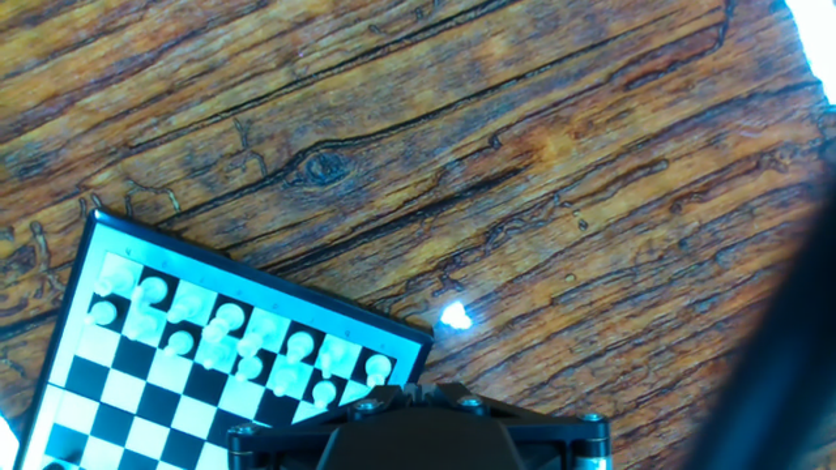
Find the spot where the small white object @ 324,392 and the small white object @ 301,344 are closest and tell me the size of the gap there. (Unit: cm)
2.0 centimeters

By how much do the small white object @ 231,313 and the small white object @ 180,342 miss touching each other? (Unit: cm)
2.1 centimeters

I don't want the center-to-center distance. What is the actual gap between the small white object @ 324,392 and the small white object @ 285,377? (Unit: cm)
1.1 centimeters

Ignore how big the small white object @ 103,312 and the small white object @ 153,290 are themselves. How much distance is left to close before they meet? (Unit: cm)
2.0 centimeters

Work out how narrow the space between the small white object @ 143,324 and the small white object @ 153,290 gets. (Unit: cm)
0.9 centimeters

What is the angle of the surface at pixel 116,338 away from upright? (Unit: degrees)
88 degrees

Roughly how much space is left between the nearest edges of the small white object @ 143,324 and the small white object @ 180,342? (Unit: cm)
1.0 centimeters

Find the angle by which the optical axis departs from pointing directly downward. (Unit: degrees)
9 degrees

